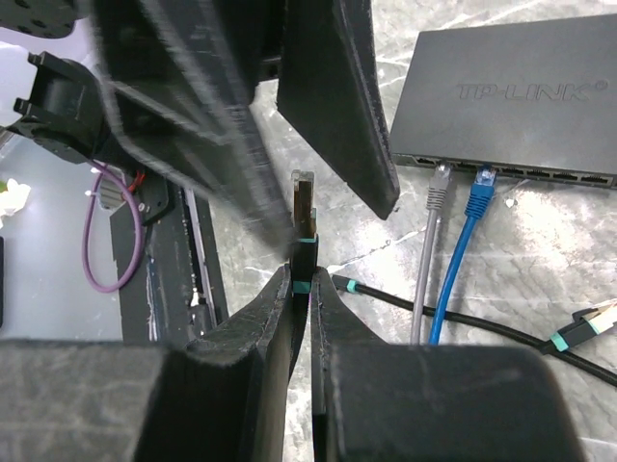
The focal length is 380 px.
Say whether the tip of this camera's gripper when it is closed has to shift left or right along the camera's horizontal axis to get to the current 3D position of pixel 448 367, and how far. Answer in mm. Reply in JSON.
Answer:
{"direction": "right", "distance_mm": 17}

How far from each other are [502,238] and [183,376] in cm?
25.3

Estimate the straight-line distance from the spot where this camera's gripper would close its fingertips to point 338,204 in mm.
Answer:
176

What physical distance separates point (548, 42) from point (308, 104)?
189 millimetres

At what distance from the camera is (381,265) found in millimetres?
288

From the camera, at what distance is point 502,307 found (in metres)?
0.239

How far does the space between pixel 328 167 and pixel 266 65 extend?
0.594 ft

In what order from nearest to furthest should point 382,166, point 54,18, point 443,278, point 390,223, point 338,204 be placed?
1. point 382,166
2. point 54,18
3. point 443,278
4. point 390,223
5. point 338,204

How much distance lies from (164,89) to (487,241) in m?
0.216

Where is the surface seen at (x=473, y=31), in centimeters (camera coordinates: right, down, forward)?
(11.1, -13.9, 26.4)

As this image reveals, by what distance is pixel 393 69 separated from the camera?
322 mm

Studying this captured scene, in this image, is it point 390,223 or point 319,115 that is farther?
point 390,223

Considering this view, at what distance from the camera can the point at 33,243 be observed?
0.590 metres

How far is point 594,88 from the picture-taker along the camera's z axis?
218 mm

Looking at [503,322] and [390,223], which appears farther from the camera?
[390,223]

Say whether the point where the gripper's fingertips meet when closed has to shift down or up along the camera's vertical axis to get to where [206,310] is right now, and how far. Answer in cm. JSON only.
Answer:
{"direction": "down", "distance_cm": 6.2}

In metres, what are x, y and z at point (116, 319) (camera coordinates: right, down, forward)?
(-0.232, 0.105, 0.439)

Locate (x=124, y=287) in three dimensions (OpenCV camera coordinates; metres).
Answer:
(-0.223, 0.068, 0.441)

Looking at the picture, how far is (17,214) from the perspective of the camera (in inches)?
25.35

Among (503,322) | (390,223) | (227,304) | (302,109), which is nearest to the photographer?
(302,109)

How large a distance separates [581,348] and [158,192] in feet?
1.375

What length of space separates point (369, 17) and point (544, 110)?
16.0cm

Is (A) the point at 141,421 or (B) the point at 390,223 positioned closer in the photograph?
(A) the point at 141,421

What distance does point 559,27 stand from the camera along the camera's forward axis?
9.26 inches

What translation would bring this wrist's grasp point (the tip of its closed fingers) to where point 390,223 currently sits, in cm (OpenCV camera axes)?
(6.3, -2.3, 14.2)

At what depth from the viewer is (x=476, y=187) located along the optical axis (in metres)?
0.248

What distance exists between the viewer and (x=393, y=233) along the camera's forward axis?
288mm
